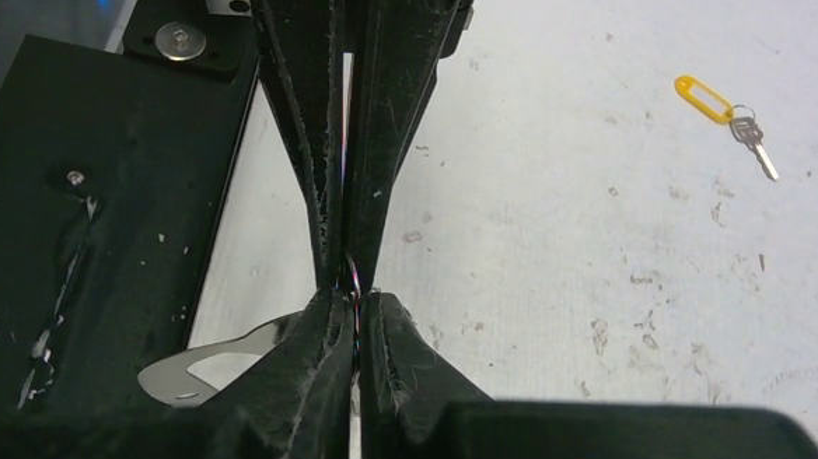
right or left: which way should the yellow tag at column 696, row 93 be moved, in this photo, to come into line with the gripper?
Left.
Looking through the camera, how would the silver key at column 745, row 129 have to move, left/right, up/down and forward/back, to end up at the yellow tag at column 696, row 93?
Left: 3.4 centimetres, up: 2.8 centimetres and forward: 0.6 centimetres.
